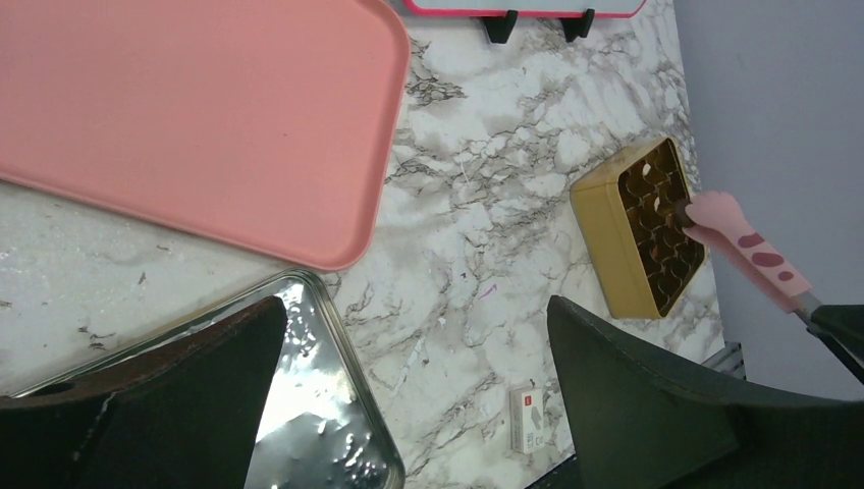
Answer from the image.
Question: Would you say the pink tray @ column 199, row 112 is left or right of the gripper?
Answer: Left

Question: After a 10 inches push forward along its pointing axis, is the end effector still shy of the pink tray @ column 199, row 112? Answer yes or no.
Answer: No

